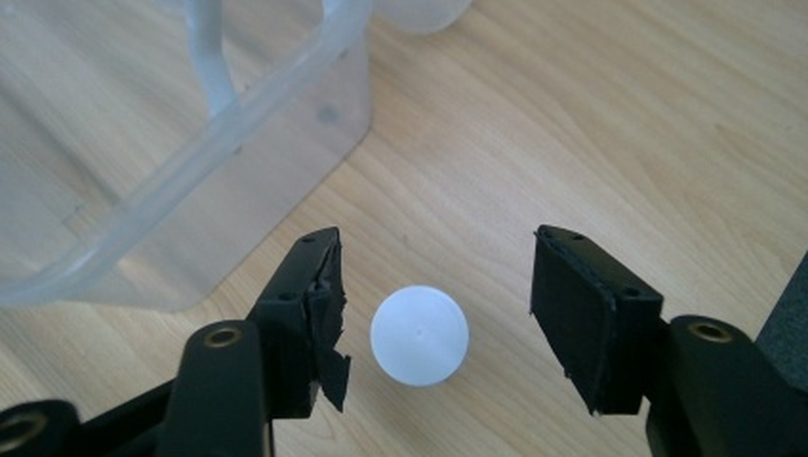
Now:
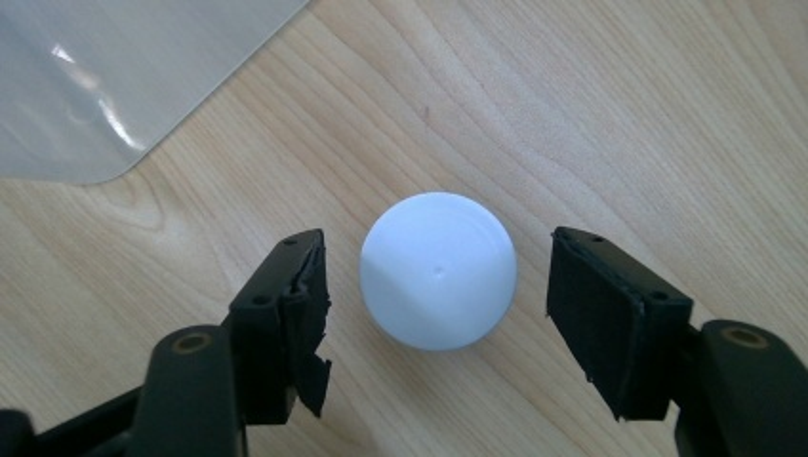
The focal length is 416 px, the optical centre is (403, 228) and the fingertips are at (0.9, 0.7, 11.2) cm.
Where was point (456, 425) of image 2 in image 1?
out of view
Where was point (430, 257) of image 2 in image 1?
[413, 323]
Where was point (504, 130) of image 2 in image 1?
[458, 245]
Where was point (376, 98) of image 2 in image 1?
[370, 233]
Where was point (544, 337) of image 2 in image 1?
[510, 390]
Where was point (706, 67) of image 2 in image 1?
[584, 191]
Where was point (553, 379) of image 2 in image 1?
[522, 423]
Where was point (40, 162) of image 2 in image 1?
[144, 296]
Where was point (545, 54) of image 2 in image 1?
[478, 194]
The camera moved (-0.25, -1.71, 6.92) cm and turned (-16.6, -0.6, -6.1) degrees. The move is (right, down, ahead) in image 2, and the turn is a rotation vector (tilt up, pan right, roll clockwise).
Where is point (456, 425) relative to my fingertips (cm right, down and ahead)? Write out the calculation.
In image 1: out of view, so can't triangulate
Depth by eye ~ 15.6 cm
Right of the camera = (x - centre x) * depth / focal length = (456 - 403) * 15.6 / 416 = 2.0 cm
Down from the camera = (y - centre y) * depth / focal length = (425 - 228) * 15.6 / 416 = 7.4 cm
Offset = (right, down, depth) - fingertips = (2.0, 7.4, 15.6) - (0.9, 0.7, 11.2) = (1.1, 6.7, 4.4) cm
Is that point where the fingertips would close? no
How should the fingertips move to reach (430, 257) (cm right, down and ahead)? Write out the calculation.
In image 1: (413, 323)
Lens distortion: small
Corrected for the turn = (413, 323) rotated by (16.6, 0.6, 6.1) degrees = (414, 202)
Disparity in y = 202 - 257 = -55 px
Pixels from centre = 202 - 228 = -26 px
Depth = (focal length * move down - pixels from centre * move ahead) / disparity = (416 * (-1.71) - (-26) * 6.92) / (-55) = (-711.36 - (-179.92)) / (-55) = -531.44 / (-55) = 9.7 cm
Right of the camera = (x - centre x) * depth / focal length = (430 - 403) * 9.7 / 416 = 0.6 cm
Down from the camera = (y - centre y) * depth / focal length = (257 - 228) * 9.7 / 416 = 0.7 cm
Offset = (right, down, depth) - fingertips = (0.6, 0.7, 9.7) - (0.9, 0.7, 11.2) = (-0.3, 0.0, -1.5) cm
Is that point where the fingertips would close? yes
